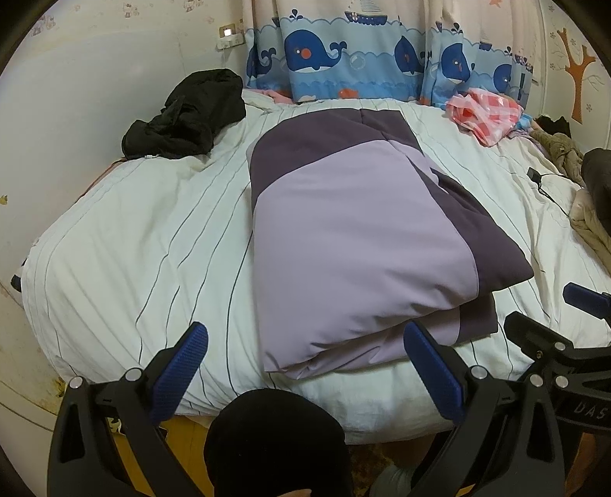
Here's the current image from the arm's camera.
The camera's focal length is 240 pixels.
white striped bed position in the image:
<149, 249>
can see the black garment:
YES
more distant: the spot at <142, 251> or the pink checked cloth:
the pink checked cloth
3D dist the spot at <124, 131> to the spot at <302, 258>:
38.7 inches
